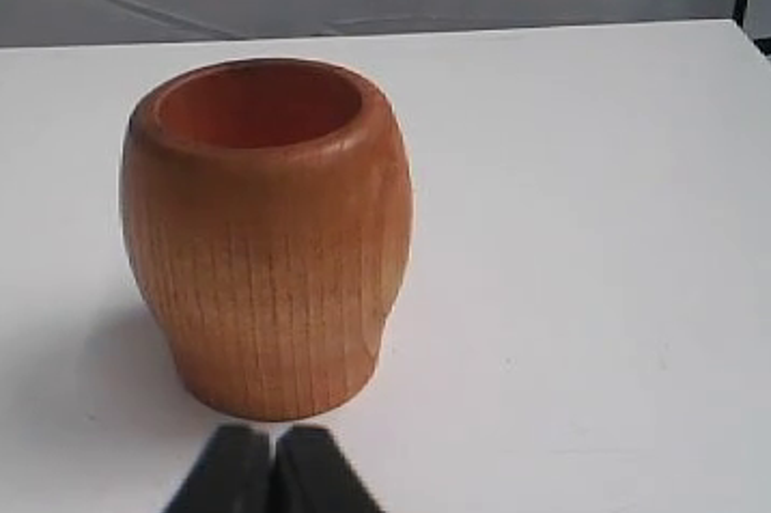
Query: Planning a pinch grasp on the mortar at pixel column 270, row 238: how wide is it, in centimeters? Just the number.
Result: 9.9
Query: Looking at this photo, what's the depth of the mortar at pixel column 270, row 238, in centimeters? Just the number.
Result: 34.1
